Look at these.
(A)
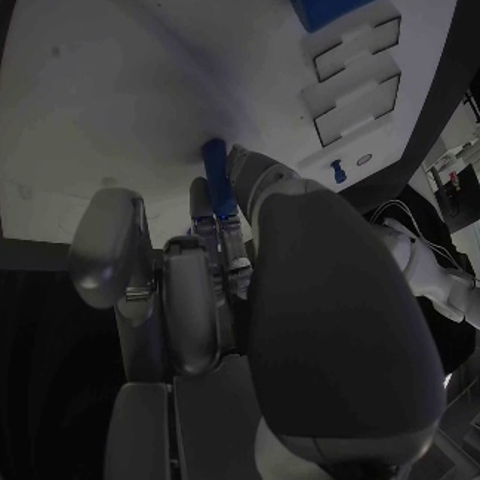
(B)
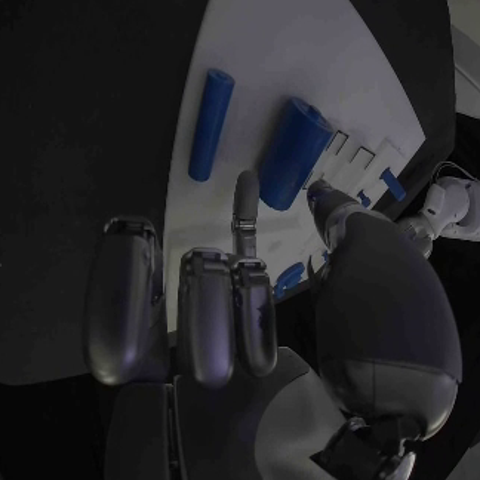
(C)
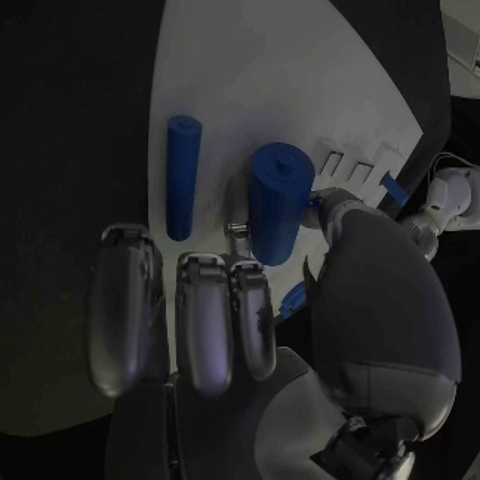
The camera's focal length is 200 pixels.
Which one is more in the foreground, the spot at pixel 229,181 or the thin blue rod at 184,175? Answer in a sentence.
The thin blue rod at 184,175 is nearer.
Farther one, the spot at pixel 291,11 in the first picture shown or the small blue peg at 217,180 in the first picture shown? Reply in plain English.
The small blue peg at 217,180 in the first picture shown, by depth.
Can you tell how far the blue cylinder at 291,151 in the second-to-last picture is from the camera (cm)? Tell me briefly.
Approximately 11.6 cm.
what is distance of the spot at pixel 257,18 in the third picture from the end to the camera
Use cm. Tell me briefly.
Estimated at 7.1 cm.
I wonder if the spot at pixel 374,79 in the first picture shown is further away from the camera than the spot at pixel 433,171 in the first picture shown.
No
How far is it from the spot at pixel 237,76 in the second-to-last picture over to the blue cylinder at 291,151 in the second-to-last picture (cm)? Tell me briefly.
Roughly 4.9 cm.
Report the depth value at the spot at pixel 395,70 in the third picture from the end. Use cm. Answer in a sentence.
It's roughly 8.4 cm from the lens.
